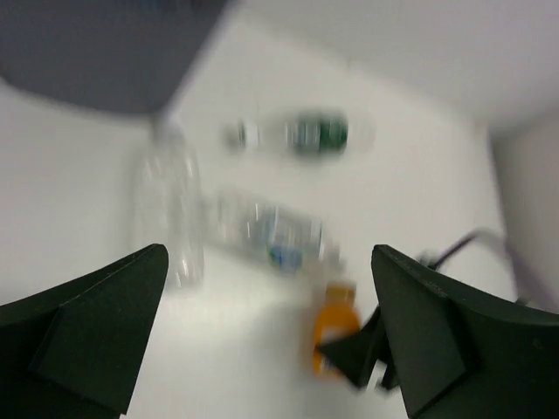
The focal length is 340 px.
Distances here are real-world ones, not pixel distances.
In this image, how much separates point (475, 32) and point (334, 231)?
0.41 metres

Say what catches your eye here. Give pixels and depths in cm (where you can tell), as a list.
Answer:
- green-labelled bottle (300, 133): 52.4 cm
- clear bottle (169, 205)
- orange bottle (337, 327): 43.3 cm
- blue-labelled bottle (272, 236): 48.7 cm

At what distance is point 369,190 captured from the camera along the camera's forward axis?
0.62m

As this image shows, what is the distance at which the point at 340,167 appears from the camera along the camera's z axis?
599 mm

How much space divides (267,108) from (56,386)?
0.52 metres

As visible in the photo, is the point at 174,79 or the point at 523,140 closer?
the point at 174,79

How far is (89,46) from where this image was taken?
281mm

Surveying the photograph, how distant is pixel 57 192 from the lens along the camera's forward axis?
370 mm

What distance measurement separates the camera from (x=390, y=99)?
2.364 feet

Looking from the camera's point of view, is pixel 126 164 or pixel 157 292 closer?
pixel 157 292

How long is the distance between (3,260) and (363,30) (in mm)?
592

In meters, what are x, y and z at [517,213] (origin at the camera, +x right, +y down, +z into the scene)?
(0.577, -0.002, 0.826)

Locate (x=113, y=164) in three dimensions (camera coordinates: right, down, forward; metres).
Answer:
(-0.203, -0.060, 0.408)

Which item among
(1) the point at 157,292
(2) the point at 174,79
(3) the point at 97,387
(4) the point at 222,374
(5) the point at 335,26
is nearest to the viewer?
(3) the point at 97,387

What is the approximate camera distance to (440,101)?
72.9 cm

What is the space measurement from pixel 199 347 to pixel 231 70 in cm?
41.1

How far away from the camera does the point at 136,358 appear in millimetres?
120

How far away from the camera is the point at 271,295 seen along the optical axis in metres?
0.46
